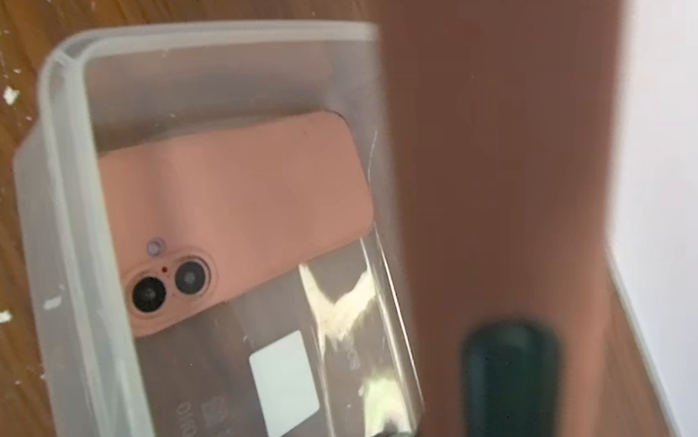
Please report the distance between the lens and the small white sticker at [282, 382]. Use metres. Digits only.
0.339
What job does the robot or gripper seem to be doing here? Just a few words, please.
Possibly packing or unpacking a container
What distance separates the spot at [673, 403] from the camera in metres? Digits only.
0.600
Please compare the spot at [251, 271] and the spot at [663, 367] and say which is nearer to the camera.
spot at [251, 271]
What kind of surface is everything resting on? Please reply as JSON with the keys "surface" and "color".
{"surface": "wood-look surface", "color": "brown"}
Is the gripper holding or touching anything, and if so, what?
I can't tell for sure, because the blurry pinkish-brown shape with a dark green end in the foreground could be part of the gripper or something it holds.
